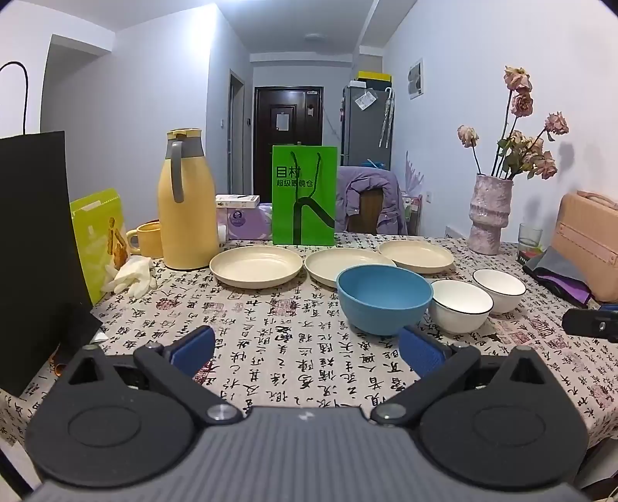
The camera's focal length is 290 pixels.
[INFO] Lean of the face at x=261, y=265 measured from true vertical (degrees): 88
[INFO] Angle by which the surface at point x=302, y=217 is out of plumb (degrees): 2
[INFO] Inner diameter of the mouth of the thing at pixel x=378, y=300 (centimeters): 14.5
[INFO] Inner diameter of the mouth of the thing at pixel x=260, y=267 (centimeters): 18.8
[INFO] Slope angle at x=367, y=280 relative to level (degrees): 58
